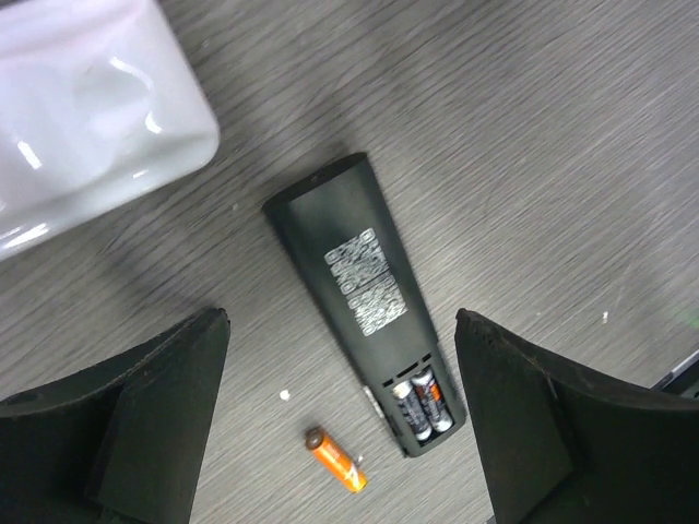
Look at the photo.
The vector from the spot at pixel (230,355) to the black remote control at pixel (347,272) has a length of 5.6 cm.
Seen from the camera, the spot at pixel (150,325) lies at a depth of 14.8 cm.
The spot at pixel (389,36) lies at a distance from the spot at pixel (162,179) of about 8.5 cm.
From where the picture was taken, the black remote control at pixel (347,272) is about 15.3 cm away.
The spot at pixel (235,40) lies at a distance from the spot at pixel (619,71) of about 15.9 cm.
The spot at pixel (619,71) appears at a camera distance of 18.0 cm.
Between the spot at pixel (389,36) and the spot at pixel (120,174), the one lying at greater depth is the spot at pixel (389,36).
